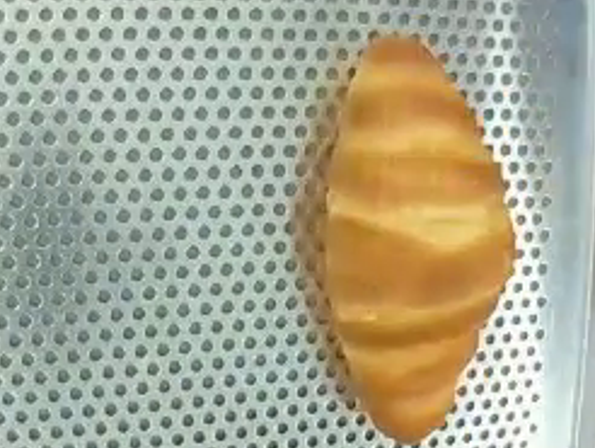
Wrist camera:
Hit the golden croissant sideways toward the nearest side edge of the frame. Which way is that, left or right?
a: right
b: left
a
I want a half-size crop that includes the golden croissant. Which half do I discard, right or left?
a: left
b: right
a
